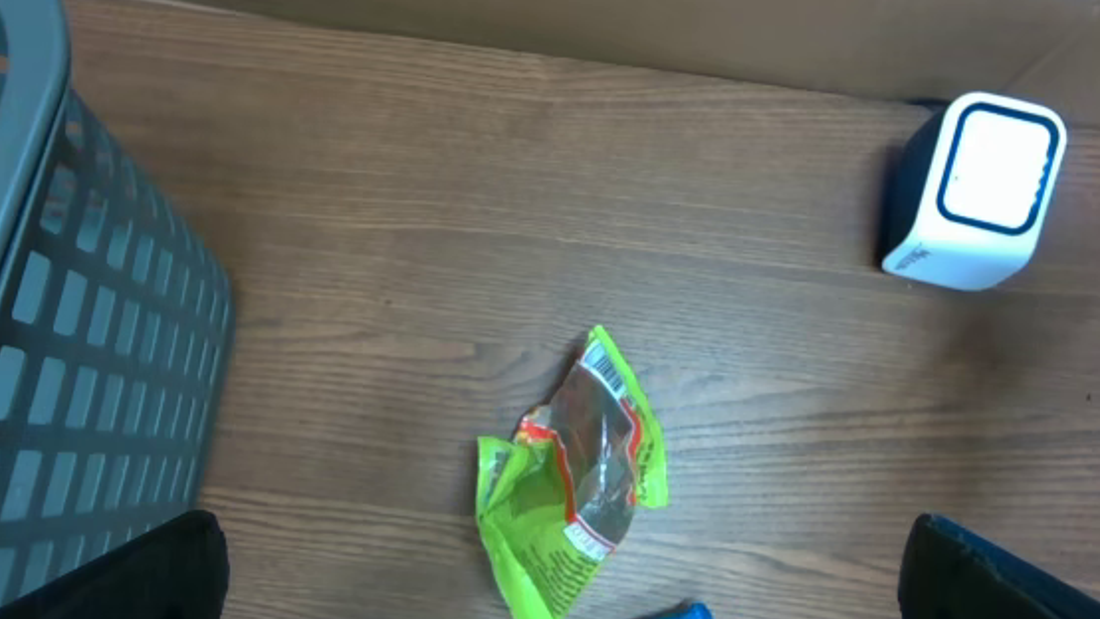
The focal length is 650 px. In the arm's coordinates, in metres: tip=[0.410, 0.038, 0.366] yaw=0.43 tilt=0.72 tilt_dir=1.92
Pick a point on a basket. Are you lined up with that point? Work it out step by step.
Basket: pixel (74, 290)
Going straight down, the gripper lands at: (514, 507)
Gap right in the picture ≈ -0.190 m
Gap up in the picture ≈ 0.088 m
Picture right, in the arm's axes = (cos(yaw), sin(yaw)) = (cos(0.43), sin(0.43)) = (0.909, 0.417)
Picture up, in the arm's axes = (-sin(yaw), cos(yaw)) = (-0.417, 0.909)
Move = gap right × picture right + gap up × picture up = -0.190 × (0.909, 0.417) + 0.088 × (-0.417, 0.909) = (-0.209, 0.001) m
Target = tip + move = (0.410, 0.038) + (-0.209, 0.001) = (0.201, 0.039) m
Distance to move = √((-0.209)² + 0.001²) = 0.209 m
Lined up (within 0.02 m)? 0.209 ≥ 0.02, so no
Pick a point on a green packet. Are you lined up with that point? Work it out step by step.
Green packet: pixel (567, 477)
Going straight down, the gripper lands at: (514, 507)
Gap right in the picture ≈ 0.033 m
Gap up in the picture ≈ 0.020 m
Picture right, in the arm's axes = (cos(yaw), sin(yaw)) = (cos(0.43), sin(0.43)) = (0.909, 0.417)
Picture up, in the arm's axes = (-sin(yaw), cos(yaw)) = (-0.417, 0.909)
Move = gap right × picture right + gap up × picture up = 0.033 × (0.909, 0.417) + 0.020 × (-0.417, 0.909) = (0.022, 0.032) m
Target = tip + move = (0.410, 0.038) + (0.022, 0.032) = (0.432, 0.070) m
Distance to move = √(0.022² + 0.032²) = 0.039 m
Lined up (within 0.02 m)? 0.039 ≥ 0.02, so no
